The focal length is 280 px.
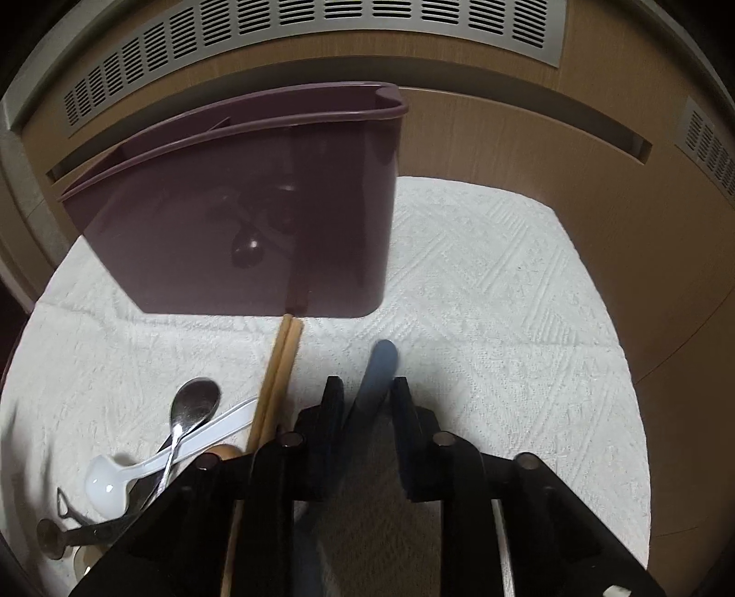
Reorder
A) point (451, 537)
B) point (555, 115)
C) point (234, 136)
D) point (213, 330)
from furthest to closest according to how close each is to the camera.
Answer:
1. point (555, 115)
2. point (213, 330)
3. point (234, 136)
4. point (451, 537)

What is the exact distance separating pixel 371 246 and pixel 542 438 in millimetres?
123

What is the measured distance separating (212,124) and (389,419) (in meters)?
0.191

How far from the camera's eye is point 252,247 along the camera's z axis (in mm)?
112

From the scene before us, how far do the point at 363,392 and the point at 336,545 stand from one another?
0.072m

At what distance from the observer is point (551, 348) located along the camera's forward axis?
0.453 feet

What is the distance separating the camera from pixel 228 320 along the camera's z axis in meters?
0.152

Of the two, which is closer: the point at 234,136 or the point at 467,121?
the point at 234,136

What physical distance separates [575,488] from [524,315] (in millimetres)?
106

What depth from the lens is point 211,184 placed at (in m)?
0.085

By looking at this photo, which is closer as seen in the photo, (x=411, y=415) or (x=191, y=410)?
(x=411, y=415)

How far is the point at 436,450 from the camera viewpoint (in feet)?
0.246

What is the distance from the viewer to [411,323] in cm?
15.1

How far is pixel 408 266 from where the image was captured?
0.176 m

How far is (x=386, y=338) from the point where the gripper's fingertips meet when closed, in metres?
0.029

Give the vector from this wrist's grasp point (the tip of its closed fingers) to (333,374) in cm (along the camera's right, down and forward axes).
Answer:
(-1.6, -0.6, 0.4)

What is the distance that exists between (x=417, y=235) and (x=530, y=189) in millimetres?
158

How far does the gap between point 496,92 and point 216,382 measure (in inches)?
11.96

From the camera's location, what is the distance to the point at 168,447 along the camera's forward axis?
0.105 metres

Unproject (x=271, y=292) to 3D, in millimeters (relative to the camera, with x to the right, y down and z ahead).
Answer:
(-47, -10, 137)

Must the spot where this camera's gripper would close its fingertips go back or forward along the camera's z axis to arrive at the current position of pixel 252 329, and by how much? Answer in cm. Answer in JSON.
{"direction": "forward", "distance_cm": 2.0}

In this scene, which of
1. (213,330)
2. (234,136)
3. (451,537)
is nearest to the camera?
(451,537)

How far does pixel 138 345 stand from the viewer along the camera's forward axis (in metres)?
0.140

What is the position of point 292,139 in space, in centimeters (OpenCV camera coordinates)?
(-2.3, -5.4, 7.5)

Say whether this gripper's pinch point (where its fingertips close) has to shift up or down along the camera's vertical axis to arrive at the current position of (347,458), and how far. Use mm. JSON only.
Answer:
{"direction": "down", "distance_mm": 26}

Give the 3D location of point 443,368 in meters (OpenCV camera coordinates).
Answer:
(0.039, 0.028, 0.135)

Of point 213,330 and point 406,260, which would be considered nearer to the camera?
point 213,330
